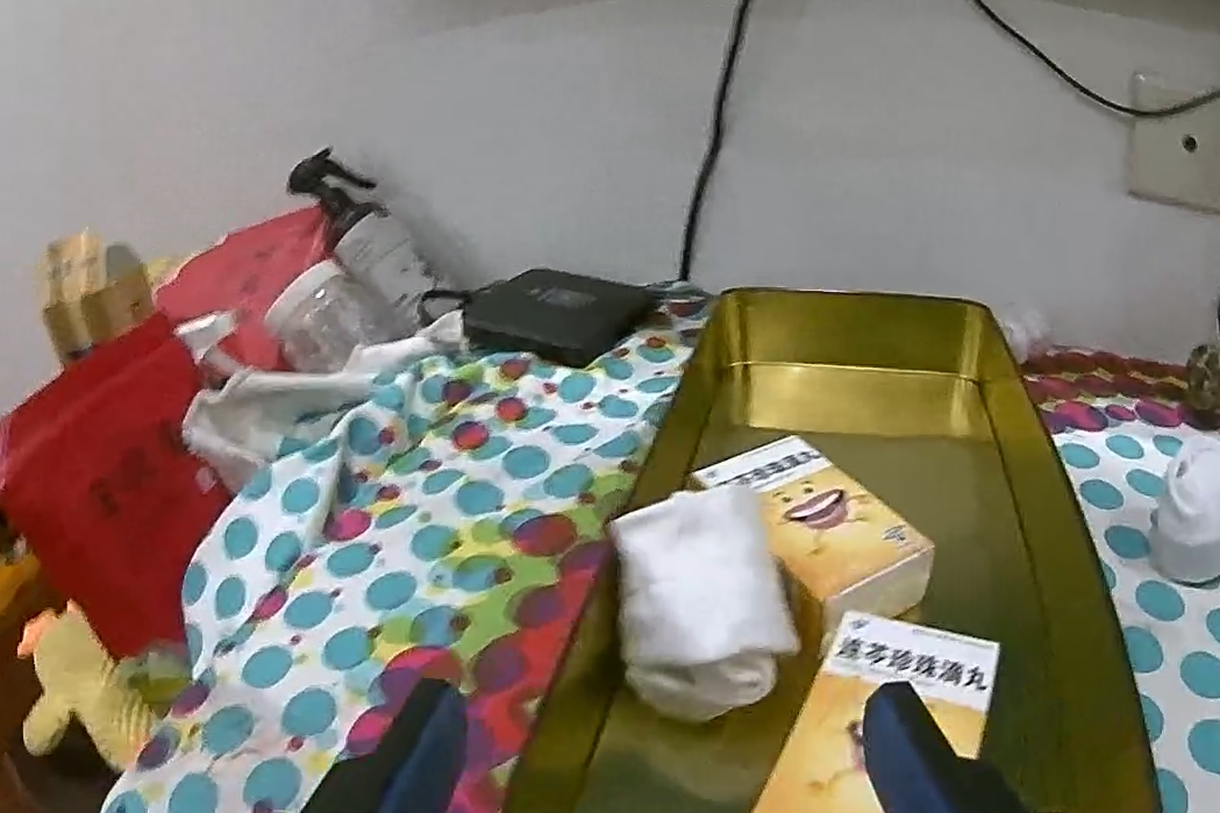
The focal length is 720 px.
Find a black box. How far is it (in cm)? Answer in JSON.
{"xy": [553, 308], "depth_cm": 47.9}
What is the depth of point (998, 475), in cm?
32.4
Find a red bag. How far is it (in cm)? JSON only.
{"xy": [106, 449], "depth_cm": 32.1}
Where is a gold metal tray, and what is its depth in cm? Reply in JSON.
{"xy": [1060, 494], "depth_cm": 23.4}
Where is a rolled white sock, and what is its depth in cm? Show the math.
Position in the image: (705, 604)
Edges: (669, 496), (725, 713)
Size in pixels = sqrt((725 - 669)^2 + (713 - 496)^2) = 224 px
True size ≈ 6.6 cm
Depth = focal length * true size / size in pixels = 720 * 6.6 / 224 = 21.2 cm
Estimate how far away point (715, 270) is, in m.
0.507
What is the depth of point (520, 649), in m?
0.264
